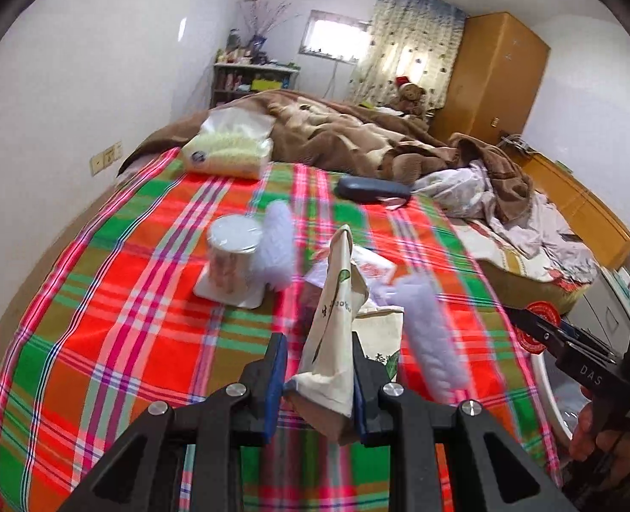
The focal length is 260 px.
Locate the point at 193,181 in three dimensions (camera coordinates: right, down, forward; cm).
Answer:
(-18.8, -11.7, 36.4)

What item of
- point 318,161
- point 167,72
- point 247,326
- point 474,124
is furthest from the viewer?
point 474,124

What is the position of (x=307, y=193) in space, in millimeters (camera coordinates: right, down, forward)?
(-12, -98, 399)

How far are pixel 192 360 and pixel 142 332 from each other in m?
0.051

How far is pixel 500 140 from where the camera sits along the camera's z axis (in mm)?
1655

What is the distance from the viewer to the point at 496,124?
158.7 centimetres

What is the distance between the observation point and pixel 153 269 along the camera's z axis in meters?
0.222

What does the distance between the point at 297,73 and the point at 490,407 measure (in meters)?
2.686

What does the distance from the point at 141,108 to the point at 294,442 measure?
1632 millimetres

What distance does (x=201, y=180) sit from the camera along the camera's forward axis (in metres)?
0.370

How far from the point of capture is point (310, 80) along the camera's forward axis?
2183 millimetres

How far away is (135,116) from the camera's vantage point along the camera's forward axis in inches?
40.59

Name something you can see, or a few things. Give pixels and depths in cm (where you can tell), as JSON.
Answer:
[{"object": "tissue pack", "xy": [229, 148], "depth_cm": 37.7}, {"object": "capped jar", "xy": [231, 254], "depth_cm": 18.5}, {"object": "crumpled cream paper bag", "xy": [334, 315], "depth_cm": 10.5}, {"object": "wooden headboard", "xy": [575, 204]}]

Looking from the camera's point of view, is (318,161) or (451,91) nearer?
(318,161)

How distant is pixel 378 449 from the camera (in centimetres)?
14.5

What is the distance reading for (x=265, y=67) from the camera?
1797mm

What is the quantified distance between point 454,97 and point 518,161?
0.864 m

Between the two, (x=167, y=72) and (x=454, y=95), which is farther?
(x=454, y=95)
